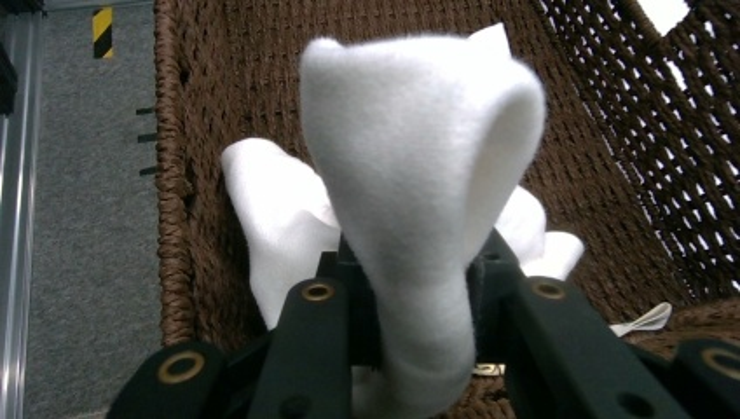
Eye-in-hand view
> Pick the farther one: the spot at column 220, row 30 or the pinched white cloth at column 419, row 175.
spot at column 220, row 30
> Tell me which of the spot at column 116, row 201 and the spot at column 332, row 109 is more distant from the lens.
spot at column 116, row 201
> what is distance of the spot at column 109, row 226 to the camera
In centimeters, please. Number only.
81.9
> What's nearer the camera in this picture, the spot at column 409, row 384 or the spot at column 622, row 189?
spot at column 409, row 384
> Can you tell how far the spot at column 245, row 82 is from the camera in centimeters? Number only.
26.1
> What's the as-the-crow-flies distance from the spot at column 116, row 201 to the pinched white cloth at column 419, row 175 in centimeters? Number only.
97.0
